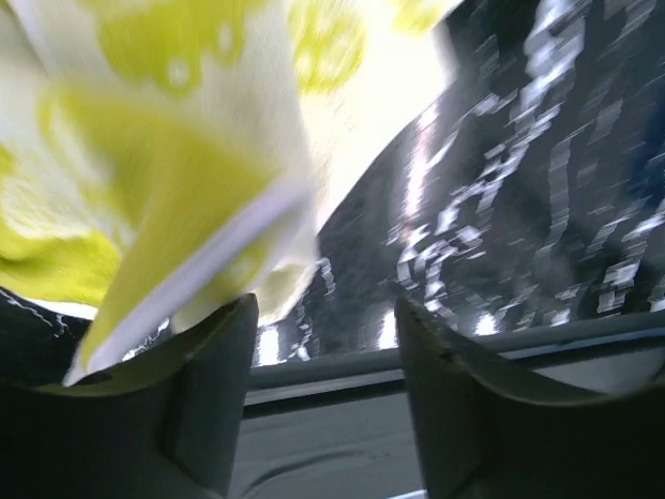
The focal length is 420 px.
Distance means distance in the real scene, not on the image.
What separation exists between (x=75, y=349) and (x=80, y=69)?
5.37 inches

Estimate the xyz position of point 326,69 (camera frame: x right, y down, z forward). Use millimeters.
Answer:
(-2, -60, 139)

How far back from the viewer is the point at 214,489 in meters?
0.100

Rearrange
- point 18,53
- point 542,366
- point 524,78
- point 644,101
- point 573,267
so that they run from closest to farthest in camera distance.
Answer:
point 18,53
point 524,78
point 644,101
point 573,267
point 542,366

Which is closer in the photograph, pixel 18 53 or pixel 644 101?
pixel 18 53

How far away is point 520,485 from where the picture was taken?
0.059 m

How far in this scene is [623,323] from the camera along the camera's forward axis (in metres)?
0.331

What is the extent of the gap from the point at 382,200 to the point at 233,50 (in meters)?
0.109

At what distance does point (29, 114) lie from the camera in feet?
0.401

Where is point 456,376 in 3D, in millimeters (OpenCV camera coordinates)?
(24, 25, 81)

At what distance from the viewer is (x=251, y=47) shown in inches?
4.78

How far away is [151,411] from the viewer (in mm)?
65

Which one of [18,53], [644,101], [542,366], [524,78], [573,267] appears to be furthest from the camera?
[542,366]

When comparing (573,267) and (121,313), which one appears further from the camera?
(573,267)

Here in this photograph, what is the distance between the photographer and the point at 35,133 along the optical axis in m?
0.125

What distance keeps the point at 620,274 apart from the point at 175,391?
32.6 cm

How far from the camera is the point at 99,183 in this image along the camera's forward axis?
5.25 inches

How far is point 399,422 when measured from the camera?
29.7 cm

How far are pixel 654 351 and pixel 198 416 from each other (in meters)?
0.421

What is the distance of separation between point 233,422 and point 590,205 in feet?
0.803

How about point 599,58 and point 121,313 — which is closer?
point 121,313

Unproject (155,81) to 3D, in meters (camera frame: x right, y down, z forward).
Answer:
(-0.052, -0.049, 0.122)

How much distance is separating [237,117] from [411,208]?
0.376ft
